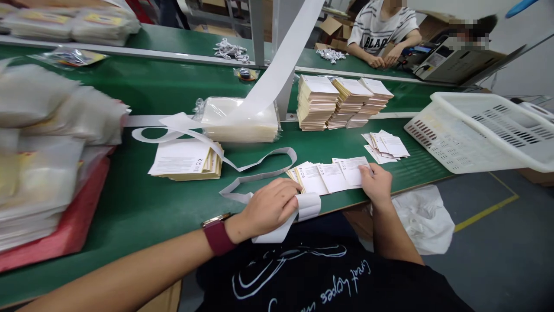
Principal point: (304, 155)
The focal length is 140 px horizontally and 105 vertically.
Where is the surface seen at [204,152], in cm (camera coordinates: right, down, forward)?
(-18.5, -0.7, 25.2)

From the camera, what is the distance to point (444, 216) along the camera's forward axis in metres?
0.655

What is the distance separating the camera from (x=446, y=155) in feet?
1.435

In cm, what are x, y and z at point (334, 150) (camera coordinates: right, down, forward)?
(8.9, -1.9, 39.8)

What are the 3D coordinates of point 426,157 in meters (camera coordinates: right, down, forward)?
(0.438, 0.009, 0.487)

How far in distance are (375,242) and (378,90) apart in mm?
501

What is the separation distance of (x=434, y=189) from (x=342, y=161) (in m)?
0.659

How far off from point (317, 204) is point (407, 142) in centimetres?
48.8

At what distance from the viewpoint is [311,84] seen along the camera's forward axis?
11.90 inches

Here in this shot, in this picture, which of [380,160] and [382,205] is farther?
[380,160]

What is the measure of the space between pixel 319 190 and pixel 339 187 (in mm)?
55

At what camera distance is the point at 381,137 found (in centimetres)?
46.3

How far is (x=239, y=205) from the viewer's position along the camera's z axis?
0.264 meters

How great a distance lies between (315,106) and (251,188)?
0.919 ft

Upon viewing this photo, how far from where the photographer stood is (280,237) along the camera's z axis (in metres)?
0.225

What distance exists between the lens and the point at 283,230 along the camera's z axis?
22.9 centimetres

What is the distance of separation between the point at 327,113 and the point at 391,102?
1.158m

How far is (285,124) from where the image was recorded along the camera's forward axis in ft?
1.408

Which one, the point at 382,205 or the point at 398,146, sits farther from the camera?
the point at 398,146

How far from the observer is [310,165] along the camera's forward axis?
0.330m
